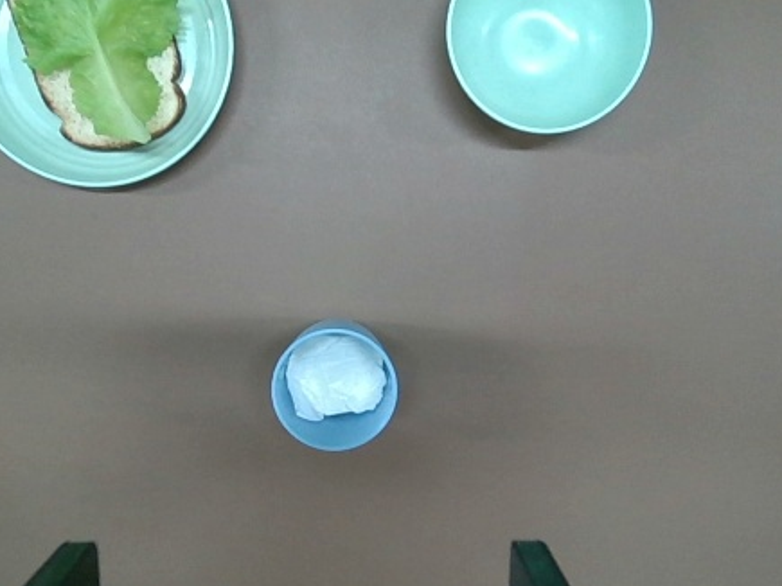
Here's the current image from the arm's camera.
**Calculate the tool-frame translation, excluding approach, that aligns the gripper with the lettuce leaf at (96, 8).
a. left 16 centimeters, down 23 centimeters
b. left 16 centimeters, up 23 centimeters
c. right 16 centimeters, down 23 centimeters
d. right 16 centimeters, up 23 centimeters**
b

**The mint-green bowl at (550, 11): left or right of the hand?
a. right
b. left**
a

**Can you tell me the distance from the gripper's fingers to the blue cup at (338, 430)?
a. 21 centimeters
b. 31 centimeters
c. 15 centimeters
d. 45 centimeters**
b

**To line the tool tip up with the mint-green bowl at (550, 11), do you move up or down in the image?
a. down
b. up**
b

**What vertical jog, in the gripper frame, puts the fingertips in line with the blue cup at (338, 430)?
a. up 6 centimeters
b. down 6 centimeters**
b

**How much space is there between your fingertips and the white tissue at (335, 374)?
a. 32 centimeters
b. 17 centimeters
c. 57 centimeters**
a

